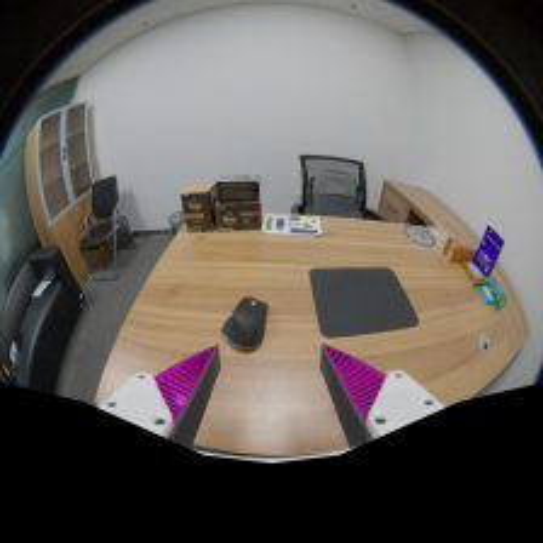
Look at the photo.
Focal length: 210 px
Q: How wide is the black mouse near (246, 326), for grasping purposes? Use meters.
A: 0.06 m
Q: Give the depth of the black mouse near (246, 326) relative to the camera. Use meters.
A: 0.36 m
